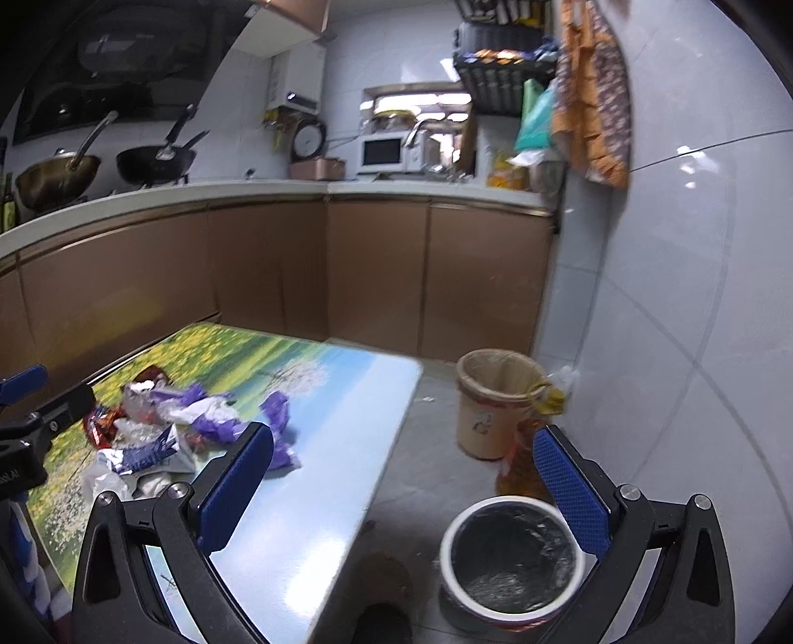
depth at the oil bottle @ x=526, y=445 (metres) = 0.670
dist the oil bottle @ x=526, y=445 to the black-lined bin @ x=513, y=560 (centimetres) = 28.4
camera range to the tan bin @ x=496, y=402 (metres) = 0.771
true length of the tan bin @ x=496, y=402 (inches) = 14.2
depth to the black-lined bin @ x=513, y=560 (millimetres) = 482
